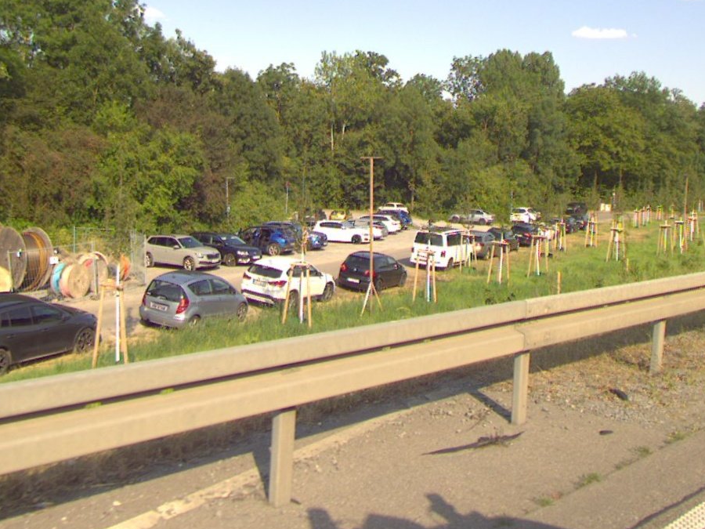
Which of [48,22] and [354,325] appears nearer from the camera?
[354,325]

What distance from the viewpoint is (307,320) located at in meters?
21.7

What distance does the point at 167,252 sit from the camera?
35859mm

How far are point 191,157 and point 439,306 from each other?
24.4m

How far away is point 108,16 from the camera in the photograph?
49.9 m

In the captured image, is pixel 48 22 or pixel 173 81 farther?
pixel 173 81

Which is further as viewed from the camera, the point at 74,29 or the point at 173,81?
the point at 173,81

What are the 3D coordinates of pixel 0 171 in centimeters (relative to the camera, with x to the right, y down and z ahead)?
(-1697, -424, 3582)

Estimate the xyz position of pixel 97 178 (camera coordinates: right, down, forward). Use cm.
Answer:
(-1268, -408, 3739)

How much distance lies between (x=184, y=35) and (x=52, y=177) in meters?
23.0

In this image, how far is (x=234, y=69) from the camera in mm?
64931

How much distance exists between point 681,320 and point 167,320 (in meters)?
15.6

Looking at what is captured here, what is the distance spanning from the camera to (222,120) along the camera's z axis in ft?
176

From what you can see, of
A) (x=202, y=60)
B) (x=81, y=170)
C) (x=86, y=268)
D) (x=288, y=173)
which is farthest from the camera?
(x=288, y=173)

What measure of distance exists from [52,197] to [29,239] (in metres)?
10.3

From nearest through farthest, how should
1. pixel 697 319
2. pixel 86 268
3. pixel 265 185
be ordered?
pixel 697 319, pixel 86 268, pixel 265 185

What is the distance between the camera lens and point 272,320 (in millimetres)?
20739

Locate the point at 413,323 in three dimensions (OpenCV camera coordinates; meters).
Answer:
(1.62, 1.51, 21.88)

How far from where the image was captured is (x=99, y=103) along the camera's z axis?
44780mm

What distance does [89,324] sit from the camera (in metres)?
19.4

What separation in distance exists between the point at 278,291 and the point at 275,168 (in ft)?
142

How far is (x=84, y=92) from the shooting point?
45040 mm

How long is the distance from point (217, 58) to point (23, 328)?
42302 millimetres
